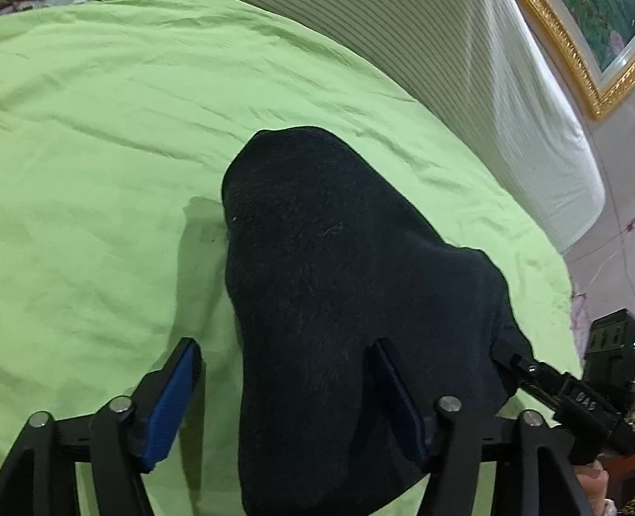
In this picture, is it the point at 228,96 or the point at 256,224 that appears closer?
the point at 256,224

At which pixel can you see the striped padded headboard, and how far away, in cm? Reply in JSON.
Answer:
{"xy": [391, 29], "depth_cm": 36.4}

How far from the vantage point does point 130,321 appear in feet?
0.36

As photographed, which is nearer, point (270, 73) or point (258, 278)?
point (258, 278)

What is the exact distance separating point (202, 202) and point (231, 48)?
211 millimetres

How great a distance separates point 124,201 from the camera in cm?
13.4

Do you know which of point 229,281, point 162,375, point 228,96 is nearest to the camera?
point 162,375

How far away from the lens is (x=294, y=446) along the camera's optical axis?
0.08 meters

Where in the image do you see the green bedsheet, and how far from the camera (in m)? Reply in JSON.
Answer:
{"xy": [43, 178], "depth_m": 0.106}

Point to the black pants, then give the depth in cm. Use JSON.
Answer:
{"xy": [341, 307], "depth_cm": 10.8}

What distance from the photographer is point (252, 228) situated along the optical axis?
11.0 centimetres

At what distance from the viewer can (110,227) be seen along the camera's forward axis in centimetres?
12.3

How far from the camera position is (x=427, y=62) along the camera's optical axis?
39.7 cm

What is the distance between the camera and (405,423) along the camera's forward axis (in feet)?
0.25

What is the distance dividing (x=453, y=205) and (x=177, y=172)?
0.35m

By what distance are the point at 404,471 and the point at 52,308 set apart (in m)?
0.15

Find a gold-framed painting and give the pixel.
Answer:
(590,4)

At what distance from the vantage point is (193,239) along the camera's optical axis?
0.15 m

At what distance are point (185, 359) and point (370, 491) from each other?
80 millimetres

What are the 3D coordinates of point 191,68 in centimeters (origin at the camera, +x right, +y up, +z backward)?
(-10.6, 16.8, -21.5)

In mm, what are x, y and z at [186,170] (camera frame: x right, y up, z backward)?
(-79, 54, -169)
